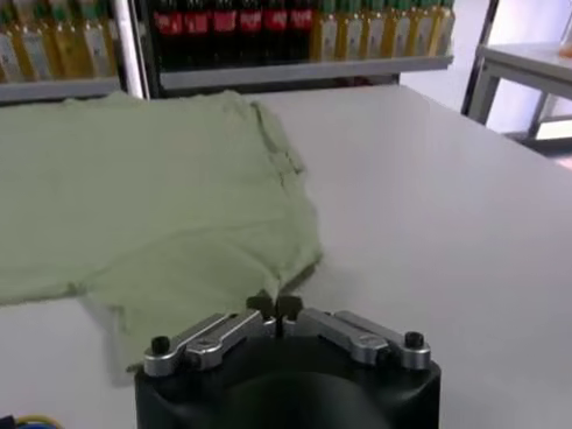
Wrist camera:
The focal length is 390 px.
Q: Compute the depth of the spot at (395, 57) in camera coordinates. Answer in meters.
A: 1.166m.
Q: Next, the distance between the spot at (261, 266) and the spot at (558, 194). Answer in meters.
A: 0.308m.
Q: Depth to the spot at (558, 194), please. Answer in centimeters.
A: 38.9cm.
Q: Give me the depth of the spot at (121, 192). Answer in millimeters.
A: 375mm.
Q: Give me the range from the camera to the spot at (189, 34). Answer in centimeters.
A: 99.8cm.
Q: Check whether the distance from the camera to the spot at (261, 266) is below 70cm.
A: Yes.
